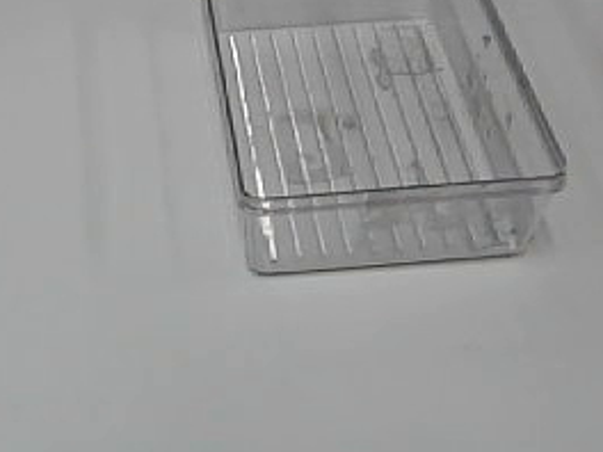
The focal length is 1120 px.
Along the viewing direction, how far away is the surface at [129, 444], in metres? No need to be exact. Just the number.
0.41
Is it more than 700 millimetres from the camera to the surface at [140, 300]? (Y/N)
N
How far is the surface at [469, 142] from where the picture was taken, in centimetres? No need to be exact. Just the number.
55
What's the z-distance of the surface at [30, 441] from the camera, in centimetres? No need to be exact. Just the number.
41
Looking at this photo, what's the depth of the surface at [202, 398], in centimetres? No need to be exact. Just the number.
43
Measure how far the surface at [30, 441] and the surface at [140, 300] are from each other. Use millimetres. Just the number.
81
